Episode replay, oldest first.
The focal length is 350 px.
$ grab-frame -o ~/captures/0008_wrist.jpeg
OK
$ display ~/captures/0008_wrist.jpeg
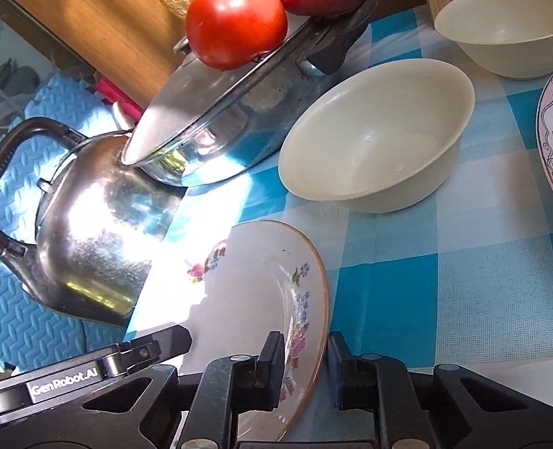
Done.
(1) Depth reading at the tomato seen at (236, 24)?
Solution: 20 centimetres
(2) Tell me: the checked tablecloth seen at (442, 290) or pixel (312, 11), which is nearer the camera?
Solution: the checked tablecloth seen at (442, 290)
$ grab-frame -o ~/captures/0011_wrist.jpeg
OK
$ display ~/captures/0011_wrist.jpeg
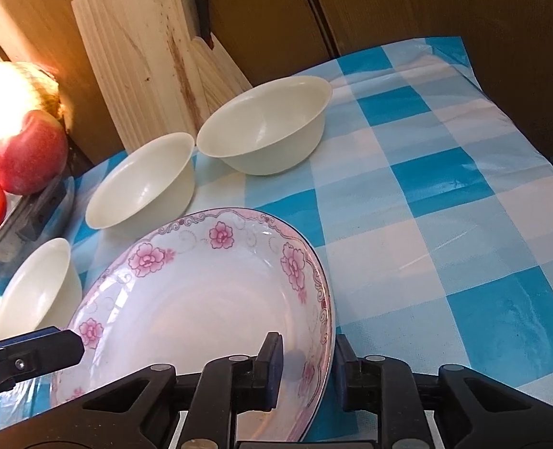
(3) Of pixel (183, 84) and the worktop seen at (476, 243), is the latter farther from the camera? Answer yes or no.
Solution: no
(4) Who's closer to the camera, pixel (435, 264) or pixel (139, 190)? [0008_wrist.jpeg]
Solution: pixel (435, 264)
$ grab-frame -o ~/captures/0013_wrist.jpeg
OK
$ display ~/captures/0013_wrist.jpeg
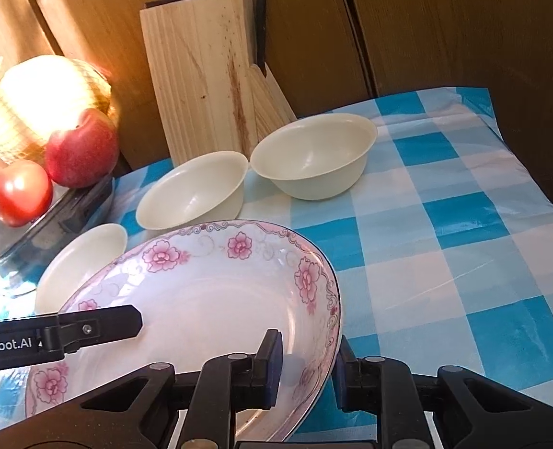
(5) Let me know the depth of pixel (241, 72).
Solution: 35 centimetres
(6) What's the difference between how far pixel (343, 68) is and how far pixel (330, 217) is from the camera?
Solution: 12 centimetres
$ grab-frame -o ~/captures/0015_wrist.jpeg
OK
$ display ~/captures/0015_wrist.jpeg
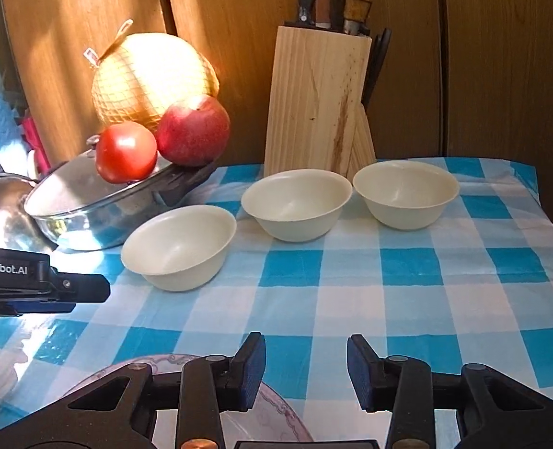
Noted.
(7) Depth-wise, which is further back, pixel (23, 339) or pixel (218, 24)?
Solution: pixel (218, 24)
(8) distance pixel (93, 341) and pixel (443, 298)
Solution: 32 centimetres
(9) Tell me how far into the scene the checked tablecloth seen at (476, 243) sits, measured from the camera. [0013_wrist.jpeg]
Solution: 23 centimetres
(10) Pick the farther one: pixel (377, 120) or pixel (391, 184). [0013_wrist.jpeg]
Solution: pixel (377, 120)
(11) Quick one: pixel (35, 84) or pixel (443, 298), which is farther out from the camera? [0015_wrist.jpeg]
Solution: pixel (35, 84)
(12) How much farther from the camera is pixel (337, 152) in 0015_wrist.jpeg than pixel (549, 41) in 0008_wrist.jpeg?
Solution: 31 centimetres
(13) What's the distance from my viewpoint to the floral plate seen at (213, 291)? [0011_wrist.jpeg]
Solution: 19 centimetres
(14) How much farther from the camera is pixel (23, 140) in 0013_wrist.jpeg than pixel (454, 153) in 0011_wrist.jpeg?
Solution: 10 centimetres
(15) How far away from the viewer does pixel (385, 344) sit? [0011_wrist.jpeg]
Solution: 16 centimetres
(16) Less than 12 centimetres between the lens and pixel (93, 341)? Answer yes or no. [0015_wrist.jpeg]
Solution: no
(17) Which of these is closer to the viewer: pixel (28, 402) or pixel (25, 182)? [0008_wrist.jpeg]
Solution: pixel (28, 402)
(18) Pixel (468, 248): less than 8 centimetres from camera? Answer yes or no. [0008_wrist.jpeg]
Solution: no
